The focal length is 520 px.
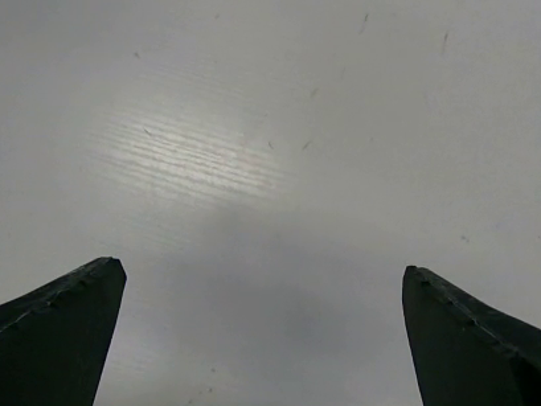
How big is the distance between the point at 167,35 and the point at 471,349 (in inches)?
13.57

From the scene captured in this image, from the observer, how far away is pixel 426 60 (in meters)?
0.40

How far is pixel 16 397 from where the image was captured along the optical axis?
9.3 centimetres

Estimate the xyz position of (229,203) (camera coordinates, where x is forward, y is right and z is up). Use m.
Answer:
(0.387, -0.030, 0.000)

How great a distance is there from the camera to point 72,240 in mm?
379

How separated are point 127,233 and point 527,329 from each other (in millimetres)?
325

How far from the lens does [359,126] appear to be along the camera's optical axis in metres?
0.39

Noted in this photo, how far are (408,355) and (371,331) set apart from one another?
3.5 centimetres

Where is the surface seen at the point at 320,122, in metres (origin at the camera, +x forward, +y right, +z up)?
(0.392, 0.038, 0.060)

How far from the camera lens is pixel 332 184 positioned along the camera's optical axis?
0.39 meters

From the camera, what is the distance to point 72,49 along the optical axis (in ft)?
1.24

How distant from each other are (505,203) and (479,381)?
346 mm

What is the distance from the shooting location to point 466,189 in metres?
0.40

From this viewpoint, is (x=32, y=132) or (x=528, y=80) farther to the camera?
(x=528, y=80)

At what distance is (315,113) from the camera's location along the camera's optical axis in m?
0.39

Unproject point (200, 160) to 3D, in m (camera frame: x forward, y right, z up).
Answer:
(0.386, -0.051, 0.031)

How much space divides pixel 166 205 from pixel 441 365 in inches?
11.68

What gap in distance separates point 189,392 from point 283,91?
0.23 metres

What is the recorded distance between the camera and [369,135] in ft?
1.29
